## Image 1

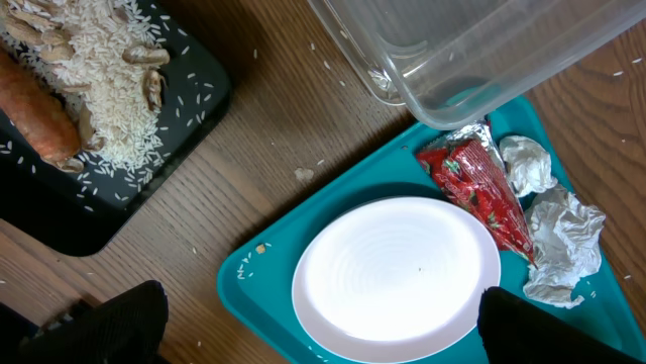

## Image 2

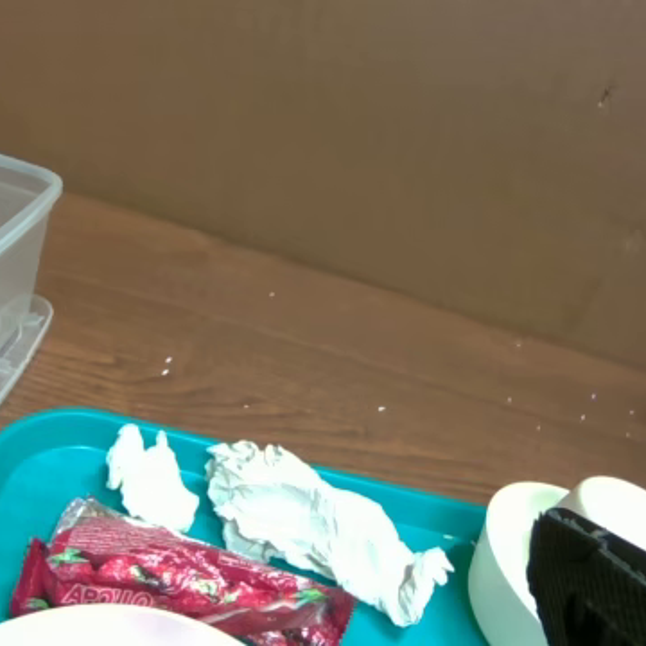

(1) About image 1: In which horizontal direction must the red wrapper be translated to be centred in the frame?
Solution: Left.
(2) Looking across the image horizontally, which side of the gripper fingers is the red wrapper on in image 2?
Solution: Left.
